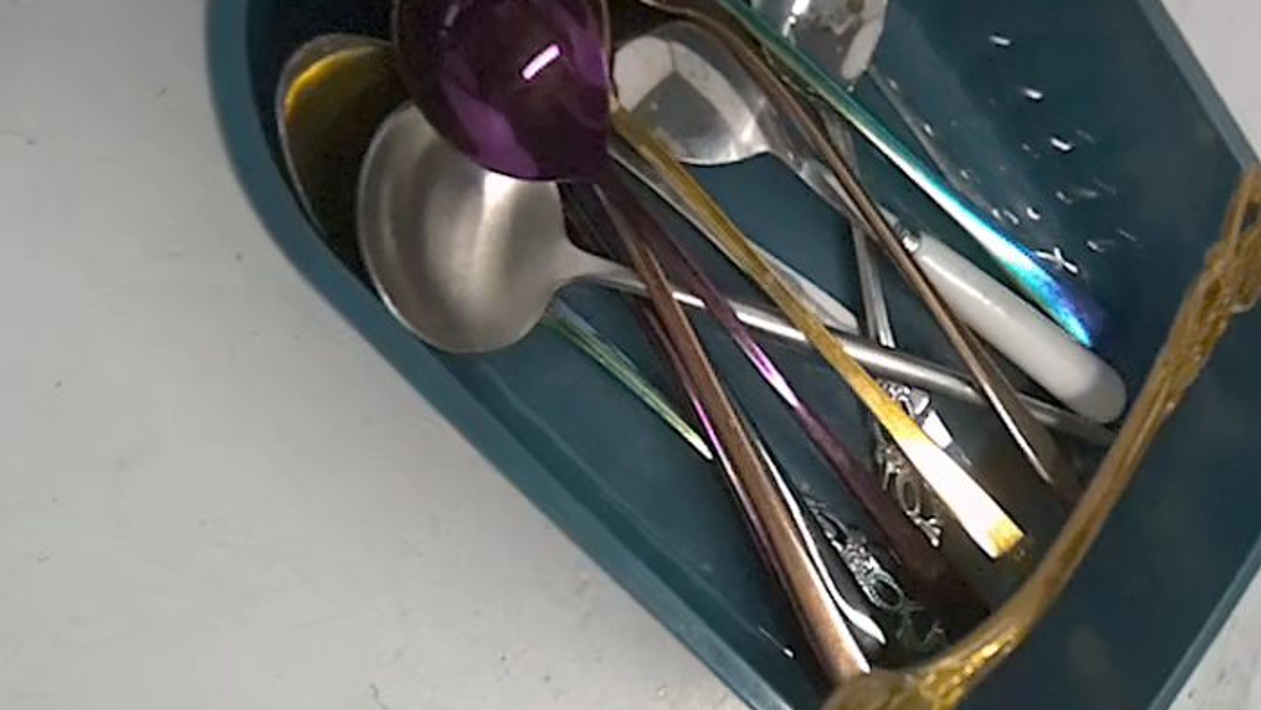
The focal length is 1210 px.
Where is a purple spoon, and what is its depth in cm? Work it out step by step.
Location: (496, 11)
Opposite edges: (395, 46), (606, 46)
Apparent size = 606 - 395 = 211 px
Physical size ≈ 3.9 cm
Distance from the camera = focal length * physical size / apparent size = 1210 * 3.9 / 211 = 22.4 cm
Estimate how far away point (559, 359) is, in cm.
27.1
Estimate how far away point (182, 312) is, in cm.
24.2
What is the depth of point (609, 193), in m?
0.25
